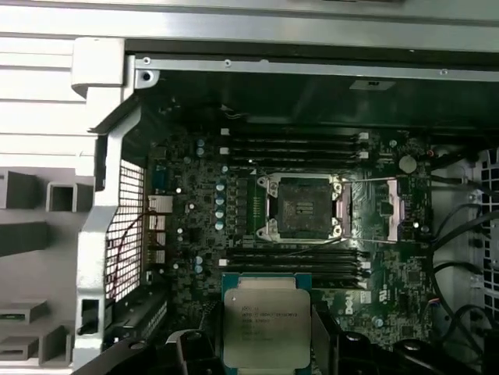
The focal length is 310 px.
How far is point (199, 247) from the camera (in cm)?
33.2
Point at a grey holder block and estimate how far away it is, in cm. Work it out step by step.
Location: (21, 237)
Edge pixels: (23, 223), (24, 252)
Apparent span = √((24 − 23)² + (252 − 223)²) = 29 px
Real span ≈ 3.0 cm
Depth = focal length × real span ÷ apparent span = 310 × 3.0 ÷ 29 = 32.1 cm
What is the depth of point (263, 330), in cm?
15.0
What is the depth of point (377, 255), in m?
0.337
